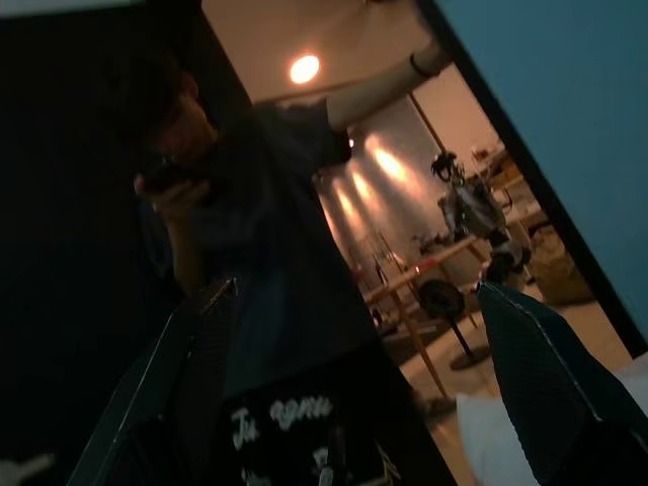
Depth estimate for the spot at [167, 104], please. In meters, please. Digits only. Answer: 0.789
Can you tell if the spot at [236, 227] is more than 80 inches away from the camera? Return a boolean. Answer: False
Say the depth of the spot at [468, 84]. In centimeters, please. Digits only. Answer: 54.9
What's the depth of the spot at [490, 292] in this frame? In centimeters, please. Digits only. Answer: 10.4
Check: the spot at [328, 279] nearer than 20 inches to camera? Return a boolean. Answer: False
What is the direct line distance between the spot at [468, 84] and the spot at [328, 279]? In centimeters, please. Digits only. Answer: 49.6
